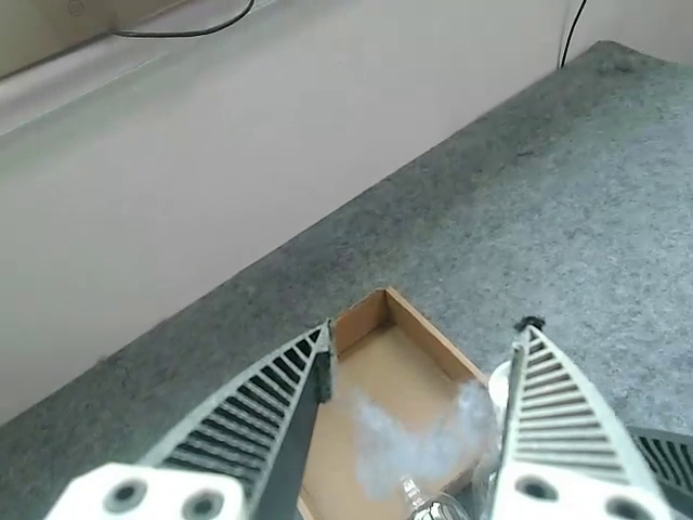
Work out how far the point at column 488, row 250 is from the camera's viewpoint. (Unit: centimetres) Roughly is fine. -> 47
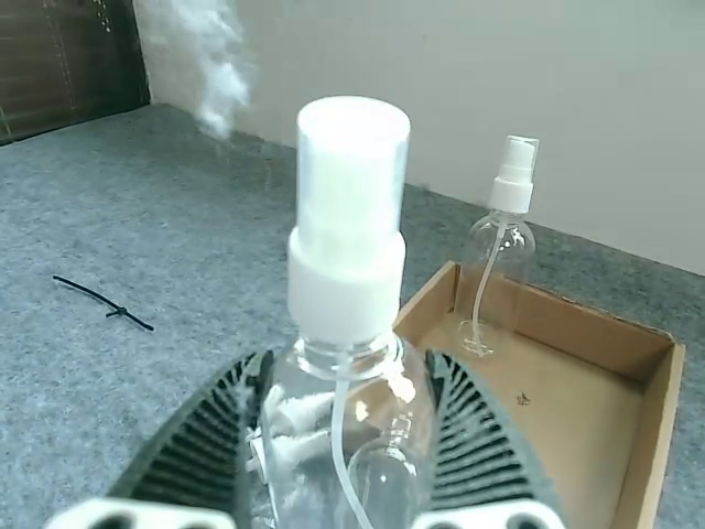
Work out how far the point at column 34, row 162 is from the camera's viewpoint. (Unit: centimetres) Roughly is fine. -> 56
